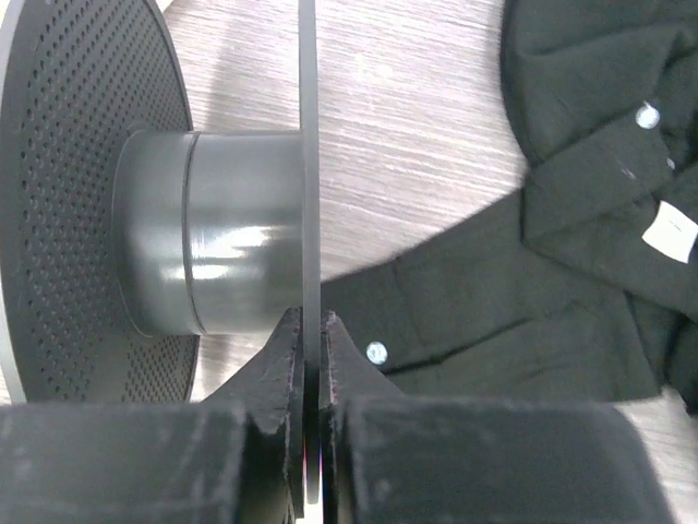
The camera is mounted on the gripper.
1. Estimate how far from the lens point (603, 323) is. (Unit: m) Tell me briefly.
Looking through the camera, point (603, 323) is about 0.301 m away.
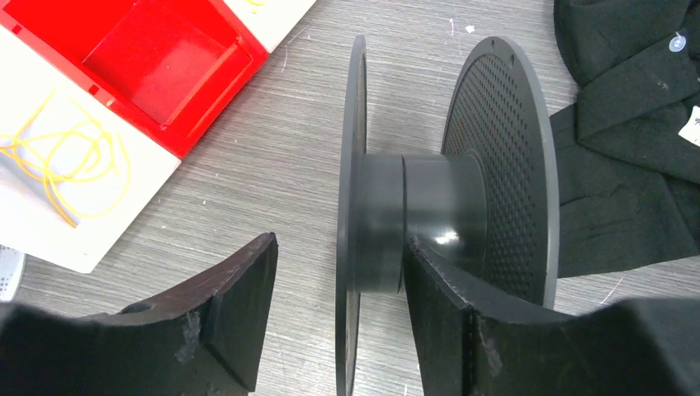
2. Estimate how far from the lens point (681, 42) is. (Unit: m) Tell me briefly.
Looking through the camera, point (681, 42) is about 0.281 m away.
